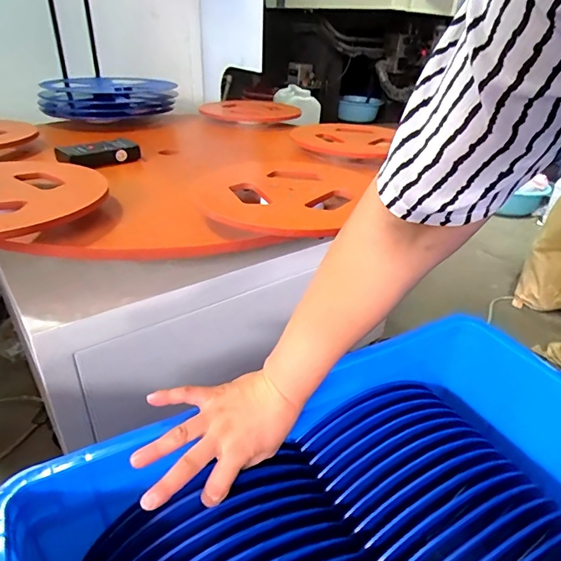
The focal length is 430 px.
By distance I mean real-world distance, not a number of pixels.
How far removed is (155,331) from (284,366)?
28.2 centimetres

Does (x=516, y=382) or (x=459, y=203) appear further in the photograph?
(x=516, y=382)

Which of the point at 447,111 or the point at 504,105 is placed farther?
the point at 447,111

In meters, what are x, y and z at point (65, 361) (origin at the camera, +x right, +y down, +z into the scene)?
(-0.275, 0.103, 0.549)

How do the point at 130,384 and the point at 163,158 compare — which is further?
the point at 163,158

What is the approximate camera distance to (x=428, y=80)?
0.267 m

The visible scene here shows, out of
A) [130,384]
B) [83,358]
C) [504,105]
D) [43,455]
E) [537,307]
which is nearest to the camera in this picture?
[504,105]

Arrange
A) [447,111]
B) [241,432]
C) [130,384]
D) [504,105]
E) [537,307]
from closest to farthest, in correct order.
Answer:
[504,105] → [447,111] → [241,432] → [130,384] → [537,307]

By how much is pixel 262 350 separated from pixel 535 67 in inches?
24.54

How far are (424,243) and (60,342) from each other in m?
0.450

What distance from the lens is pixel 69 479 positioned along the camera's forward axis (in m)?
0.384

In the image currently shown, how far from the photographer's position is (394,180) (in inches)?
11.23

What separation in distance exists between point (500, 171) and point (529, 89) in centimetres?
4.7

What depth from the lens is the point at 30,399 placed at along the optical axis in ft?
3.060

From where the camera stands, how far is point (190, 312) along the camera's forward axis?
25.08 inches

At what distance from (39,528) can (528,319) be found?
140.8cm

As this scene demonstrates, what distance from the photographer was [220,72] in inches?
53.94

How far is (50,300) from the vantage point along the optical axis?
56.0cm

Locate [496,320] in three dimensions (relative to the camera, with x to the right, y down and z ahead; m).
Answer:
(0.701, 0.132, 1.394)

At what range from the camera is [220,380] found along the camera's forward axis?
2.383 ft

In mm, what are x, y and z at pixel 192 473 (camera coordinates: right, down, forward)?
(-79, 173, 384)

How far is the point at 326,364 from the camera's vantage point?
15.67 inches

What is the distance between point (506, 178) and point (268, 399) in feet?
0.926
